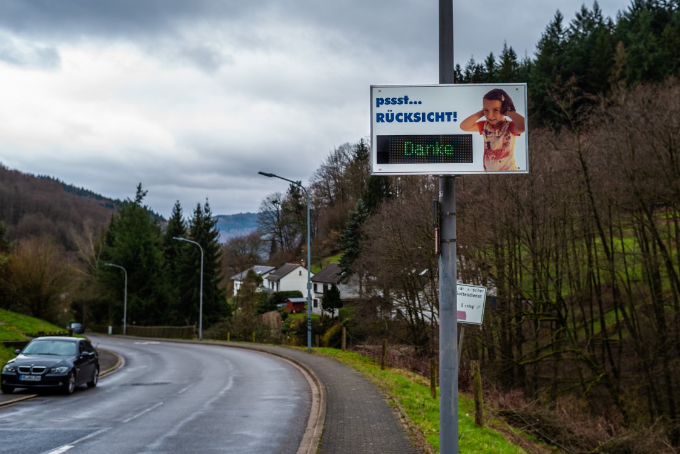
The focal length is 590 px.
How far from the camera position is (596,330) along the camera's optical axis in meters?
27.1

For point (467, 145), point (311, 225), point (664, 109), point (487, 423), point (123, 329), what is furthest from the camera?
point (311, 225)

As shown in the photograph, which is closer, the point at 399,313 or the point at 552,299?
the point at 552,299

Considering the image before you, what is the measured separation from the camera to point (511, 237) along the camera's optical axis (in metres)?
23.3

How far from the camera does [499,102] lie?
5.83 metres

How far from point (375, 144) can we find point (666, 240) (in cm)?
2083

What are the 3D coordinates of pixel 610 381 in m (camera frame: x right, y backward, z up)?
(10.19, -22.40, -5.83)

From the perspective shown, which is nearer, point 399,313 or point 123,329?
point 399,313

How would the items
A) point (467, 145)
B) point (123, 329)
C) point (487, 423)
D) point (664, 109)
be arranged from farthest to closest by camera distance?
point (123, 329), point (664, 109), point (487, 423), point (467, 145)

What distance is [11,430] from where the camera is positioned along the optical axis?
35.2 feet

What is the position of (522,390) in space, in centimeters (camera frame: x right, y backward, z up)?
(723, -2345, -646)

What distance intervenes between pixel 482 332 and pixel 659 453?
833cm

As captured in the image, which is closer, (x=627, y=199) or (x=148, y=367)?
(x=627, y=199)

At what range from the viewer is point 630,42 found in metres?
50.4

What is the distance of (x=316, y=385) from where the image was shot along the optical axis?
18.8m

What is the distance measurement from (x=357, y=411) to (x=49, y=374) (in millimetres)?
8732

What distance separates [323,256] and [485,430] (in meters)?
65.0

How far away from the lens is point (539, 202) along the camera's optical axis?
22.9m

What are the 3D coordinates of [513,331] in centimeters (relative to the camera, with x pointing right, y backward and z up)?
(702, -2403, -424)

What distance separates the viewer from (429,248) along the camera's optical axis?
27476 mm

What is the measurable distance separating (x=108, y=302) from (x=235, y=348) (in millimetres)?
37081

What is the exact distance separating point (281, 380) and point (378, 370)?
3723mm

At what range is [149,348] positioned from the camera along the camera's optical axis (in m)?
43.4
